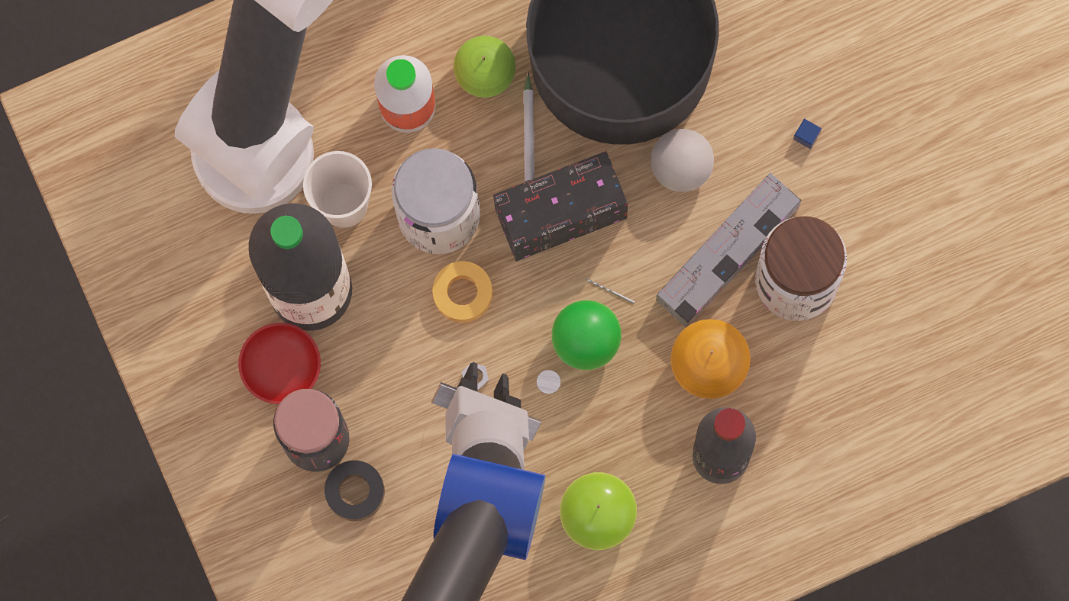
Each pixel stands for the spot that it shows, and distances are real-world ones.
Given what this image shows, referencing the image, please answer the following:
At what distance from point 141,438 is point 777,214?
1.181 m

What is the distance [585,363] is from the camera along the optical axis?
3.652 m

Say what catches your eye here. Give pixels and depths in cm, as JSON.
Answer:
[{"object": "cube", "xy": [807, 133], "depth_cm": 372.4}, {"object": "pen", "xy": [528, 130], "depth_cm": 374.0}]

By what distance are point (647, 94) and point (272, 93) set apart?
1.518 ft

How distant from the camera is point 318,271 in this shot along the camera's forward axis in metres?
3.479

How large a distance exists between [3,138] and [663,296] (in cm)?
128.0

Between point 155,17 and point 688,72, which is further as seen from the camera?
point 155,17

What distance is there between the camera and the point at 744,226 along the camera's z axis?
3.692 meters

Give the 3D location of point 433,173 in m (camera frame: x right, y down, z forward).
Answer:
(-0.103, -0.130, 3.599)

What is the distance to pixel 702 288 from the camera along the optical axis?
12.076ft

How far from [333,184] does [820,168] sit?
1.694 ft

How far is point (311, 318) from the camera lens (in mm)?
3646

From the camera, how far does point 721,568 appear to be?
3.664m

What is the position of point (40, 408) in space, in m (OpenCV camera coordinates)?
(-0.639, 0.140, 4.564)

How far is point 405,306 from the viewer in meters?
3.719

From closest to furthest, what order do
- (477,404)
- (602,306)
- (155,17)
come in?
(477,404) → (602,306) → (155,17)

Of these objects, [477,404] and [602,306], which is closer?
[477,404]

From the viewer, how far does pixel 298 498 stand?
12.085 feet
